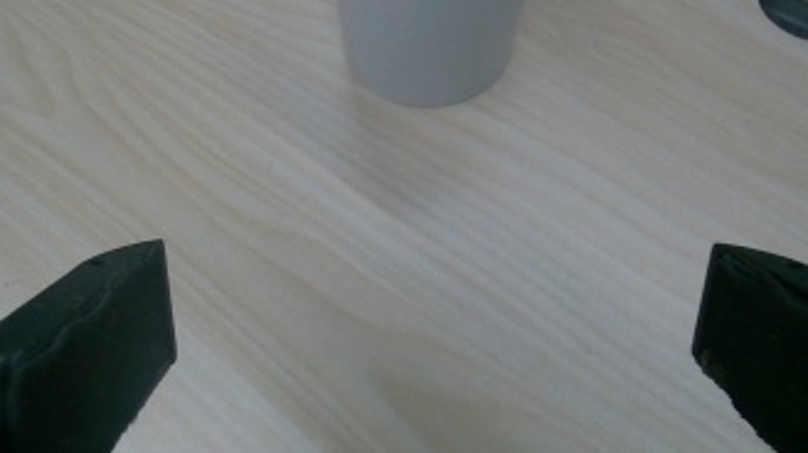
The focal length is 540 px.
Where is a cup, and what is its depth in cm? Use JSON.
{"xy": [432, 6], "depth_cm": 19.6}
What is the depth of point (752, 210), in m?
0.221
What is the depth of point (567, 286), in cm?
21.0
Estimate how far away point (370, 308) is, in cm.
21.0
